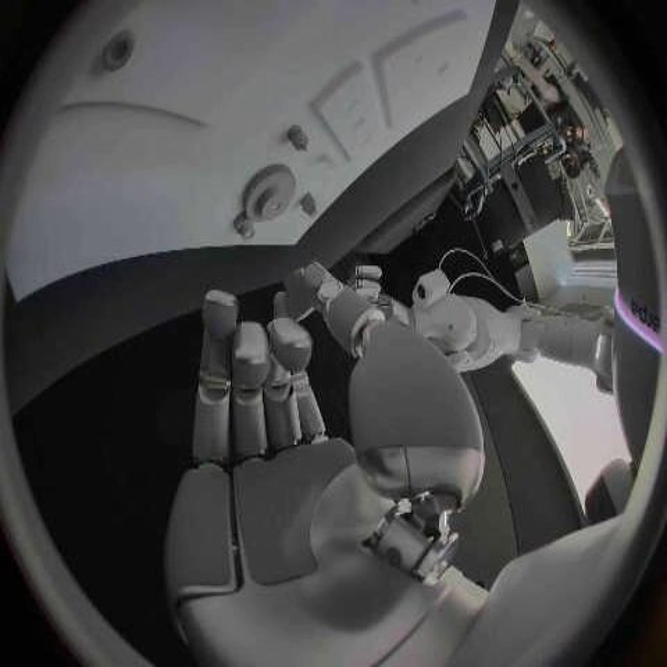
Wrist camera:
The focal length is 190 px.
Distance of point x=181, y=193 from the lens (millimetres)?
105
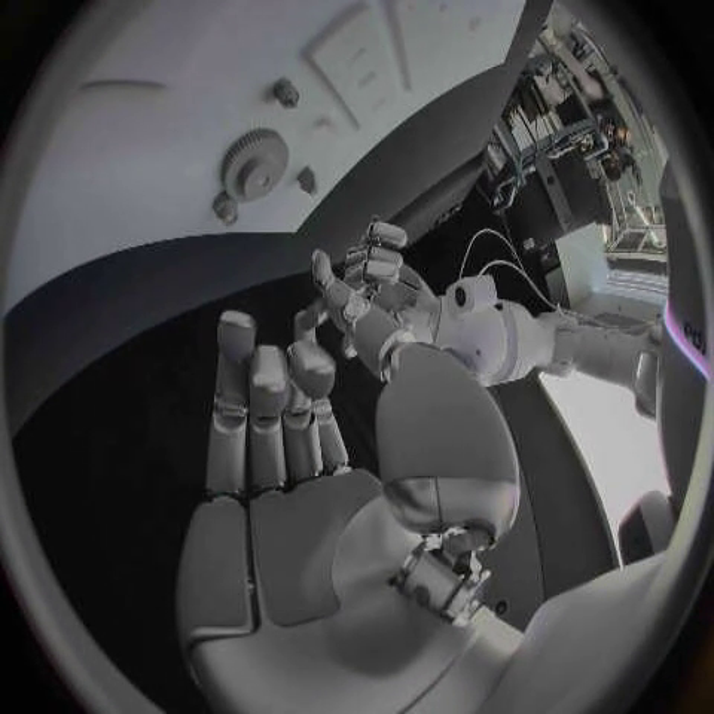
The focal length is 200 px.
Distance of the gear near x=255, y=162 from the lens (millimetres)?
119
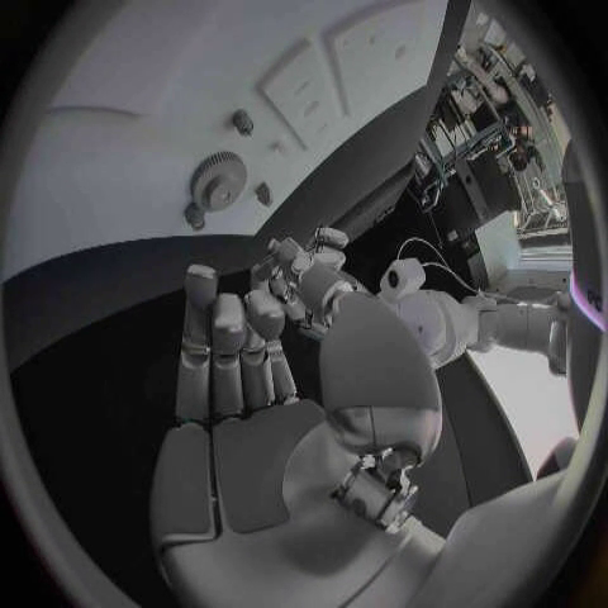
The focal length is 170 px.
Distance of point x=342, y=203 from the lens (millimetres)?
527
